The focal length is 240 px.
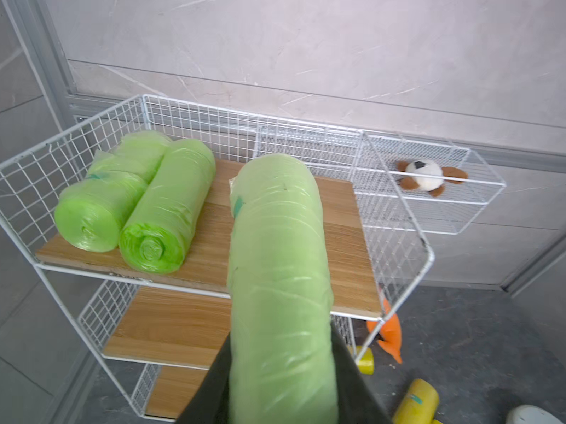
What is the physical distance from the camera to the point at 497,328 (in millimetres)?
664

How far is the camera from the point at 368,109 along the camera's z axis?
0.444 meters

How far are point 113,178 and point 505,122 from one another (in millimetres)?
659

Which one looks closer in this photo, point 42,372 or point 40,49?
point 40,49

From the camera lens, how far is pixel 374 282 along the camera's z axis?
0.716ft

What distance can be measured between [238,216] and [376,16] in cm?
41.2

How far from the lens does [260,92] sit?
422mm

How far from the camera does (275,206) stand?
0.335 ft

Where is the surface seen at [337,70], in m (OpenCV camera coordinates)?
(0.094, -0.230, 0.403)

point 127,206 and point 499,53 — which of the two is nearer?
point 127,206

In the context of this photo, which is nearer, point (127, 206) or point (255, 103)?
point (127, 206)

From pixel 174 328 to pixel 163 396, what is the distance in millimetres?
243

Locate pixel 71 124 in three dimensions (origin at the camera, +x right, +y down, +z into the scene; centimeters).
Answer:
(-39.1, -15.1, 43.2)

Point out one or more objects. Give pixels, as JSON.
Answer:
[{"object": "lime green roll", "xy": [278, 274]}]

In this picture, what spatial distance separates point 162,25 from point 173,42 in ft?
0.078

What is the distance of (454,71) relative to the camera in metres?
0.408

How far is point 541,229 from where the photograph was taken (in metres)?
0.663

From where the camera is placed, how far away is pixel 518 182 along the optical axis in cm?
56.5
